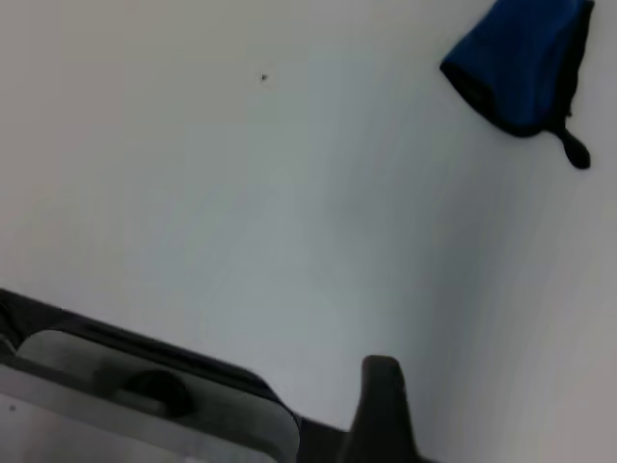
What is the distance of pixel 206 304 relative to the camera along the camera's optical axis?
1.639ft

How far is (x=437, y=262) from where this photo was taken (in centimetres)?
48.2

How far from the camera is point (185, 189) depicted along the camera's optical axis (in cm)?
48.5

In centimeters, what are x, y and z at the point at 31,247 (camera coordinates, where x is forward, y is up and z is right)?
(50.0, -0.9, -23.0)

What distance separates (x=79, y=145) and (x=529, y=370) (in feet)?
1.364

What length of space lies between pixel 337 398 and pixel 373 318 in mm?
77

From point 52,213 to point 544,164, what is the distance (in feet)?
1.320

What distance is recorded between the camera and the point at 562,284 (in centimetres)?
47.9

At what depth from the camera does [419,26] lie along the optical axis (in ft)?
1.488

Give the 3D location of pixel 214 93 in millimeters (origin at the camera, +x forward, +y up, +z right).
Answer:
(471, 115, -71)

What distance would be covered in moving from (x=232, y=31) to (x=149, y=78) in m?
0.077

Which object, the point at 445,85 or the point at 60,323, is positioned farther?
the point at 60,323

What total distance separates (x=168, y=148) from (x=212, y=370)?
0.634 ft

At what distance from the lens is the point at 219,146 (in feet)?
1.569

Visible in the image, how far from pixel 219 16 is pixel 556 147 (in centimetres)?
28.3

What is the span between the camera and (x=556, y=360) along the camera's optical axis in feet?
1.601

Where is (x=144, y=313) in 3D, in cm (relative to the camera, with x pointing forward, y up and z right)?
(50.4, -6.6, -13.6)

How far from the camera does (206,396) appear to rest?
505 millimetres

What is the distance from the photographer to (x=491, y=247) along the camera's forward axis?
18.80 inches
